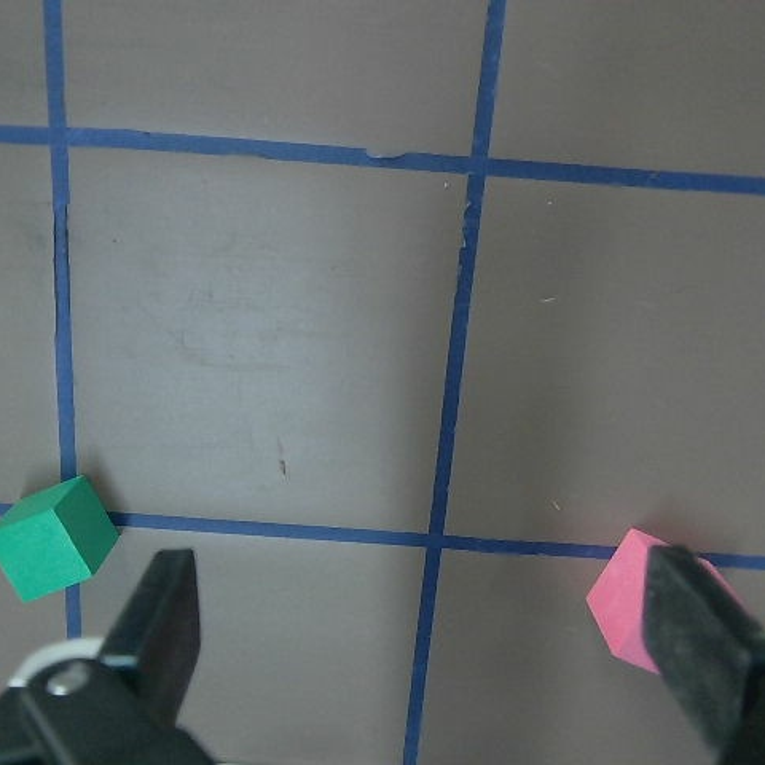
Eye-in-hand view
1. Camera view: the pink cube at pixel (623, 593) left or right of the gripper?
right
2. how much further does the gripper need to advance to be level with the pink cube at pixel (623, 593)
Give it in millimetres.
about 273 millimetres
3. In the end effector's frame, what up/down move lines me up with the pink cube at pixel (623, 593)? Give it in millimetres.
down: 150 millimetres
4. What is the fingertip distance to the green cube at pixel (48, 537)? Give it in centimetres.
about 34.3 centimetres
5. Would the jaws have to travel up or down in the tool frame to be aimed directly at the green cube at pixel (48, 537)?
down
